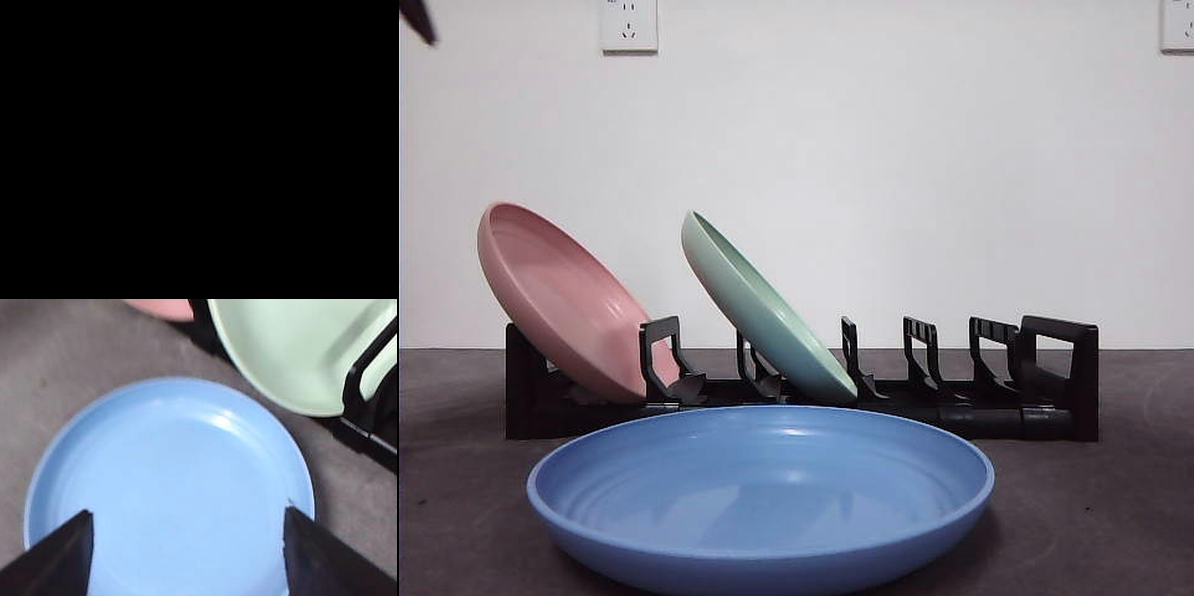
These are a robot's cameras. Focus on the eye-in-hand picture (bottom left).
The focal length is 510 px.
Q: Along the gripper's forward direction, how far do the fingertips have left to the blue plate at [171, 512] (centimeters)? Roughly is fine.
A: 21 centimeters along the approach axis.
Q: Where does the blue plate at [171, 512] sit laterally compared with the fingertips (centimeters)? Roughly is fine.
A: Approximately 1 centimeter to the left.
